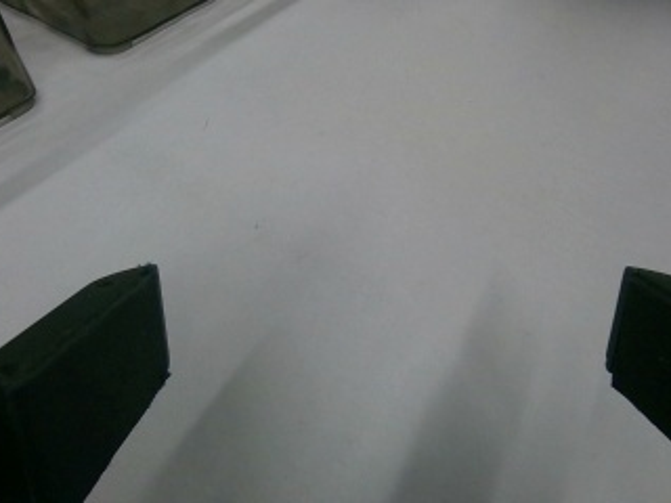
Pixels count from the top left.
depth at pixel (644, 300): 2.9 inches
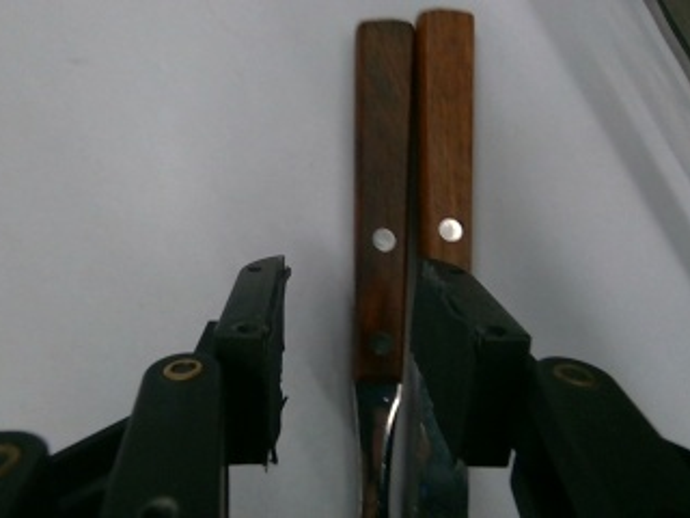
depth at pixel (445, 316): 3.3 inches
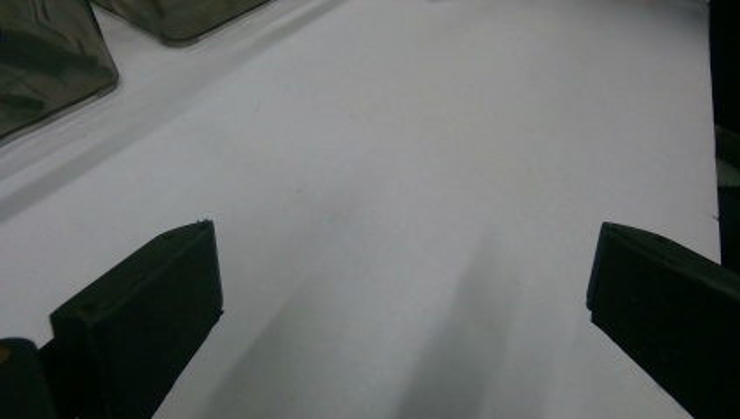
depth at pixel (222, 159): 6.1 inches
